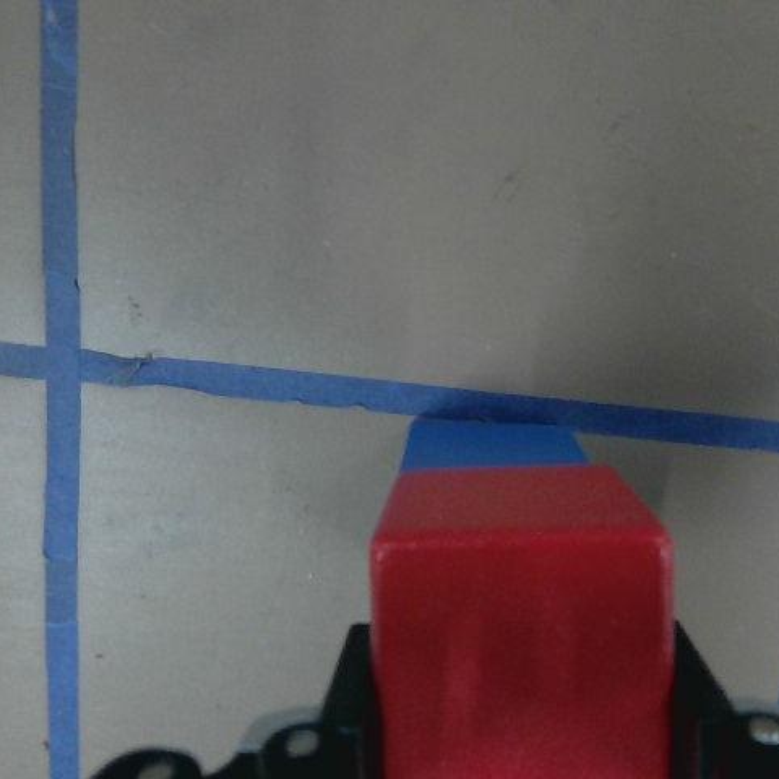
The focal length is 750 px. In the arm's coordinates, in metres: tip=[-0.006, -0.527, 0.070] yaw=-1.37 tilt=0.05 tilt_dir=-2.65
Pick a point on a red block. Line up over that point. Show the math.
Red block: pixel (518, 615)
Spot straight below the gripper: (511, 661)
Offset right in the image ≈ -0.001 m
Offset up in the image ≈ 0.022 m
Image right, in the arm's axes = (cos(yaw), sin(yaw)) = (cos(-1.37), sin(-1.37)) = (0.199, -0.980)
Image up, in the arm's axes = (-sin(yaw), cos(yaw)) = (0.980, 0.199)
Move = offset right × image right + offset up × image up = -0.001 × (0.199, -0.980) + 0.022 × (0.980, 0.199) = (0.021, 0.005) m
New position = tip + move = (-0.006, -0.527) + (0.021, 0.005) = (0.015, -0.522) m
Distance to move = √(0.021² + 0.005²) = 0.022 m
Lined up before the move (within 0.02 m)? 0.022 ≥ 0.02, so no
